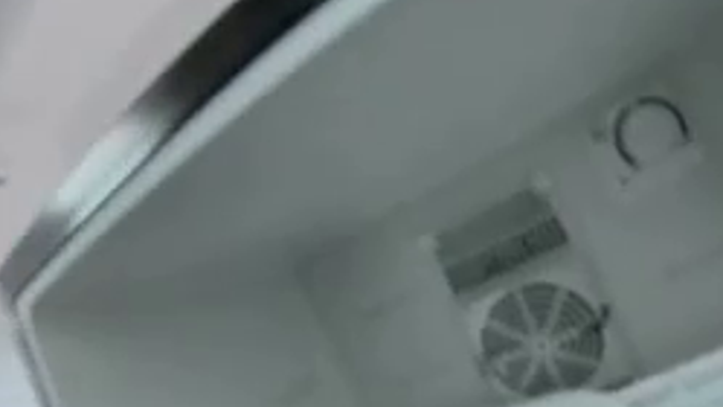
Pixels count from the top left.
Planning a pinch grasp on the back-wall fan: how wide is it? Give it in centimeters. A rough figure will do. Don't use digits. eight centimetres
